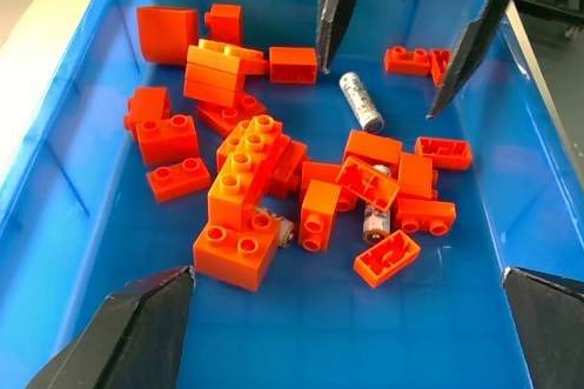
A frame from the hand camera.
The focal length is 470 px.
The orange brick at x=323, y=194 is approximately 15 mm in width.
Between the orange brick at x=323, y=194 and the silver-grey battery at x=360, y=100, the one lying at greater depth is the silver-grey battery.
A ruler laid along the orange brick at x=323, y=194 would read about 34 mm.
